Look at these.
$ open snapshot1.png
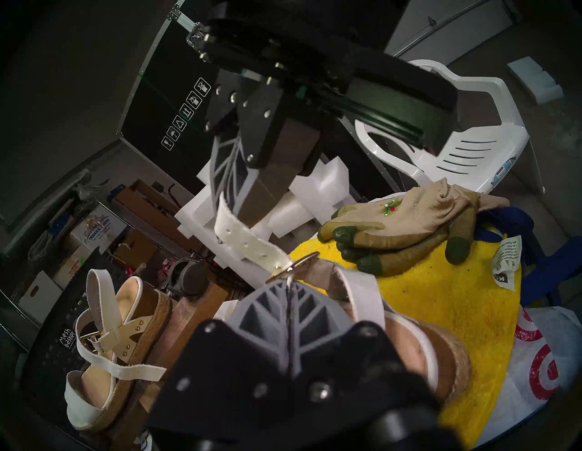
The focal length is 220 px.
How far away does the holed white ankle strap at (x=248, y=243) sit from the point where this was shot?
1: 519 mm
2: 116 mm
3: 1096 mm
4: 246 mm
2

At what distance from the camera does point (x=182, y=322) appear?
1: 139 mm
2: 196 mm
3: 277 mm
3

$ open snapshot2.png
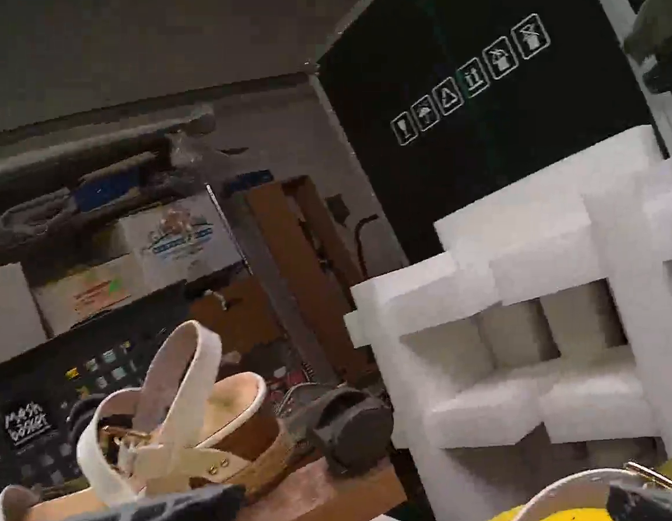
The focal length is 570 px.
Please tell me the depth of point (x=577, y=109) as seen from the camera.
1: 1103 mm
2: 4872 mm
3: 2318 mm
1

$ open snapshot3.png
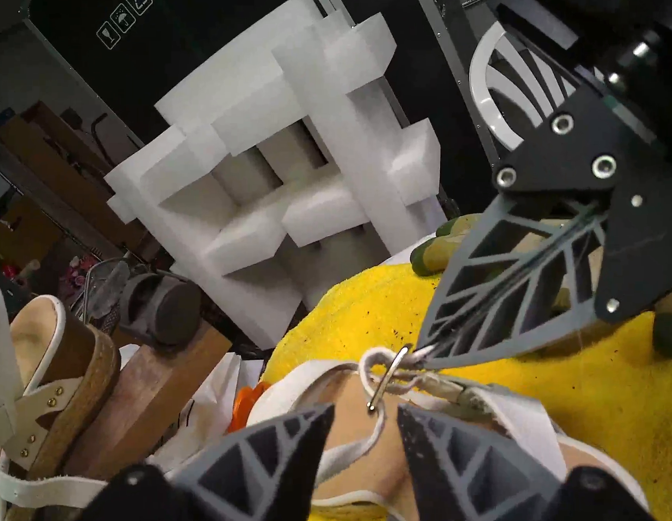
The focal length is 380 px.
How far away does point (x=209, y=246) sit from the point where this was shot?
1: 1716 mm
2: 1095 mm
2

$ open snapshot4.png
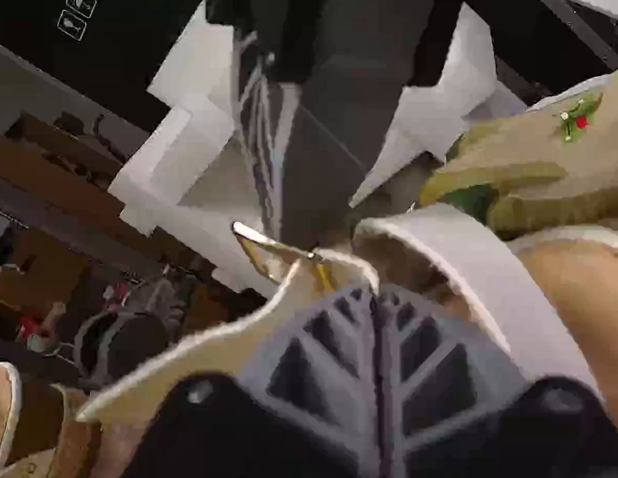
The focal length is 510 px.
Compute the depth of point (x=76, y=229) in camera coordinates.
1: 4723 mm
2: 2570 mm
2

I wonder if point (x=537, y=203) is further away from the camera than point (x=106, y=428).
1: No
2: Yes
1

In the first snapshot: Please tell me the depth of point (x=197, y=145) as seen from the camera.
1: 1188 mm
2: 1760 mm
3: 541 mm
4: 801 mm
1

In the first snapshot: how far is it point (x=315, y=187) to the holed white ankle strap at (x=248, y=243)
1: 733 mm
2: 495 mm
1

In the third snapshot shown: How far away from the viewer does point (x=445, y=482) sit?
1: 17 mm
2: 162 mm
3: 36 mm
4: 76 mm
4

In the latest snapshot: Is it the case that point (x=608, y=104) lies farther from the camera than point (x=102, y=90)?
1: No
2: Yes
1

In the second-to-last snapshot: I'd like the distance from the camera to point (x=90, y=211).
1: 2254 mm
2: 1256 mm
1

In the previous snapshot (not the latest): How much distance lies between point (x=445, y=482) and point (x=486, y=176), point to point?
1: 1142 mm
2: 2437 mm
1

